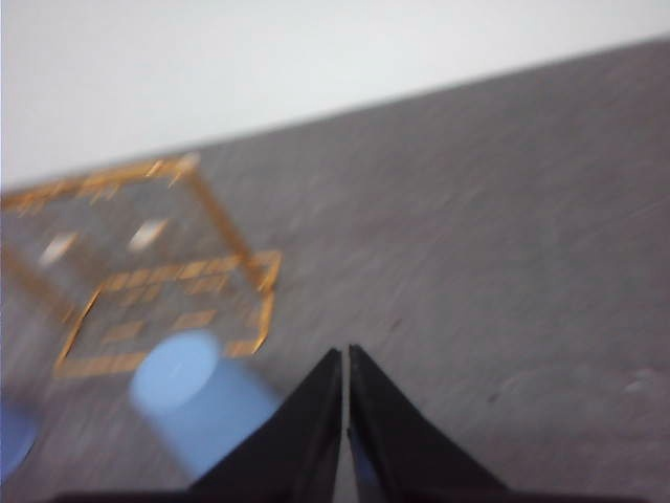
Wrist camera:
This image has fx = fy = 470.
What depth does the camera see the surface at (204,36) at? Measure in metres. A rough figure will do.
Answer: About 0.68 m.
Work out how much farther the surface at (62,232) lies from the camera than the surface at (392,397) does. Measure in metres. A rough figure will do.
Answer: About 0.62 m.
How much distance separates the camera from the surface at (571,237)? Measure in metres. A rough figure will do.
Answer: About 0.44 m.
